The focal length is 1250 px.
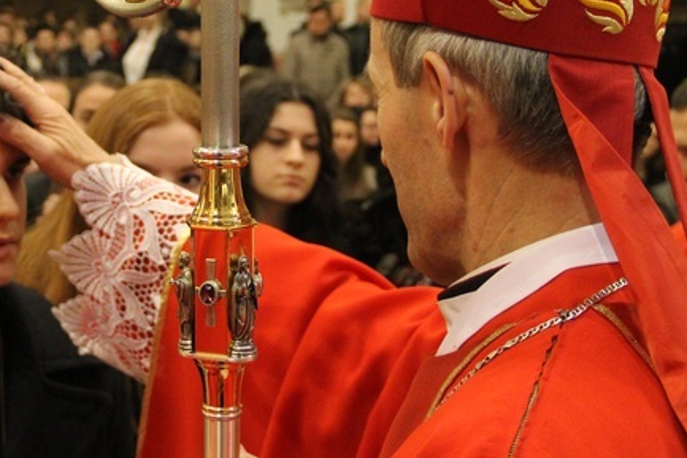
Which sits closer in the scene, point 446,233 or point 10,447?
point 446,233

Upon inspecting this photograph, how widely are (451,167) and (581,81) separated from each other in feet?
0.59

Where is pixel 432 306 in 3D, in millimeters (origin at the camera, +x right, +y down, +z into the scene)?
(144, 127, 2061)

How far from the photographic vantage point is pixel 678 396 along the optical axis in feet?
4.25

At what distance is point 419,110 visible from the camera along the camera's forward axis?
1.48 m

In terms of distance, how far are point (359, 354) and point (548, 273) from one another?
645 millimetres

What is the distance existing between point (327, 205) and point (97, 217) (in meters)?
2.02

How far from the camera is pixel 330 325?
2058 mm

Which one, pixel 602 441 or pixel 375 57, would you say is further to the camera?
pixel 375 57

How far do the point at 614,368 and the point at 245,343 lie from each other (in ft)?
1.38

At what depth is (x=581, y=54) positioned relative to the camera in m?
1.42

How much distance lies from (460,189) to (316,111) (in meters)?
2.77

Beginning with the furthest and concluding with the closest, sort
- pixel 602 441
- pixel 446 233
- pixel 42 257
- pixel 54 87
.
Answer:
pixel 54 87, pixel 42 257, pixel 446 233, pixel 602 441

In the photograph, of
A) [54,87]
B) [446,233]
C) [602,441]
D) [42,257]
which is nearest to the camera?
[602,441]

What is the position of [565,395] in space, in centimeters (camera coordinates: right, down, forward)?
(22, 17, 128)

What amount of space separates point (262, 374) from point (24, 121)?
61 cm

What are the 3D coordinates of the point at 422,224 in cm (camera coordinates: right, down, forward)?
(10, -1, 154)

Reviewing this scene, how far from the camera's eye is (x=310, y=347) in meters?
2.06

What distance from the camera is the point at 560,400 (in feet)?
4.19

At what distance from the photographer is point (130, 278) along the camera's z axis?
220 cm

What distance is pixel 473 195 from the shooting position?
1.48m

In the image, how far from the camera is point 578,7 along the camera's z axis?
1.41 m
